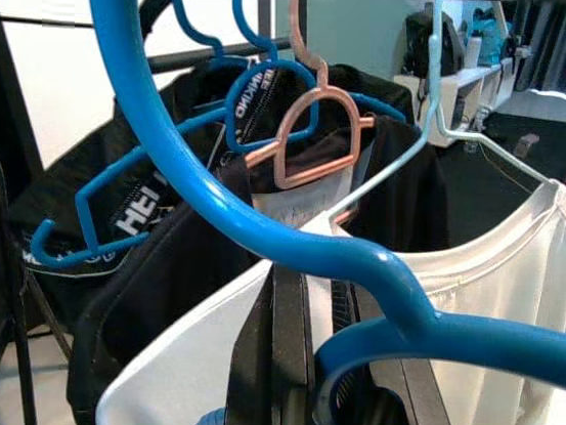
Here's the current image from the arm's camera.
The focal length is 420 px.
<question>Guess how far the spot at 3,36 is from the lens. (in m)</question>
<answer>0.786</answer>
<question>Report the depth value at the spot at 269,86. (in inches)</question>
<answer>13.3</answer>
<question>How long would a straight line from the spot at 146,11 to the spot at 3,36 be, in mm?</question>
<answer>672</answer>
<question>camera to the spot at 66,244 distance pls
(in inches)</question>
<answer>12.0</answer>
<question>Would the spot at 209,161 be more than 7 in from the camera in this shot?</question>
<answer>yes</answer>
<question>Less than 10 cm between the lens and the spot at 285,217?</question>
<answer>no</answer>
